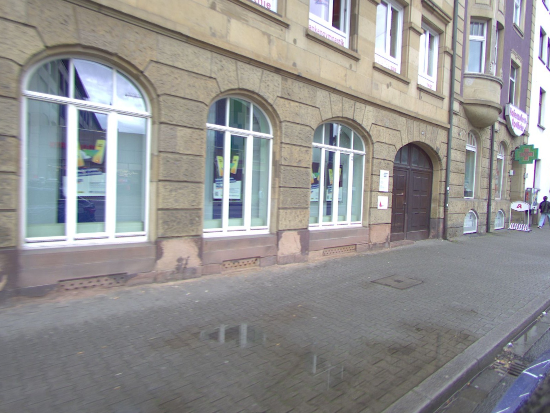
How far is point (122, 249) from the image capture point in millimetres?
4371

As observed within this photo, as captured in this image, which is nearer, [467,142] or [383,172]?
[383,172]

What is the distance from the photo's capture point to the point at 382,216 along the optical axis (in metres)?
8.55

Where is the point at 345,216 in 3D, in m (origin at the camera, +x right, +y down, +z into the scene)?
(1.63, 0.22, 8.07)

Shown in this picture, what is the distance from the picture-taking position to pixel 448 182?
1102cm

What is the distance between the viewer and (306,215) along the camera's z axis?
6.70 meters

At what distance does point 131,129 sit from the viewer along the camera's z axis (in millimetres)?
4976

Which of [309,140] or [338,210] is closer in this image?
[309,140]

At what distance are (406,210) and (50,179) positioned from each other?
29.1ft

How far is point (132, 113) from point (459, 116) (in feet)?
34.7

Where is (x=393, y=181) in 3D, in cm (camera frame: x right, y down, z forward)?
(298, -61, 880)

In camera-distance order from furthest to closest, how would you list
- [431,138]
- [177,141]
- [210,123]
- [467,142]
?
1. [467,142]
2. [431,138]
3. [210,123]
4. [177,141]

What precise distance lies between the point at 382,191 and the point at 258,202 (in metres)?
3.53

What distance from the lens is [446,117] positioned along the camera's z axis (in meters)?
10.7

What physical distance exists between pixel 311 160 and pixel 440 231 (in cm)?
648

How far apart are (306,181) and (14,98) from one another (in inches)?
183

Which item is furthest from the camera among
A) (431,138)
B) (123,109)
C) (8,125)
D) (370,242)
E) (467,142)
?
(467,142)

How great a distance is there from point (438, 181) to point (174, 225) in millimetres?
9125

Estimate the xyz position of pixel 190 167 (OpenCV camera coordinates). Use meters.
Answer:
(-1.24, -0.55, 4.97)

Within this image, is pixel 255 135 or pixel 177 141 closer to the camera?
pixel 177 141

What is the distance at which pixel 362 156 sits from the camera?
8446mm

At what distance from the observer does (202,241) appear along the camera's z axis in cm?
514

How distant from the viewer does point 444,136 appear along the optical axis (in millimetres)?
10662
